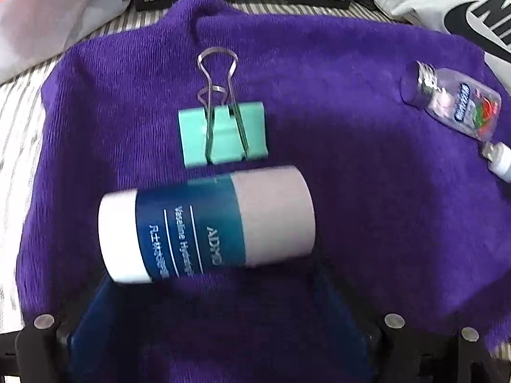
The physical width of the blue-and-white Vaseline tube comes out to 3.0 centimetres.
Between the purple towel at (318, 122) and the mint-green binder clip at (223, 137), the distance is 5.9 centimetres.
Relative to the camera, the blue-and-white Vaseline tube sits at a depth of 9.1 centimetres.
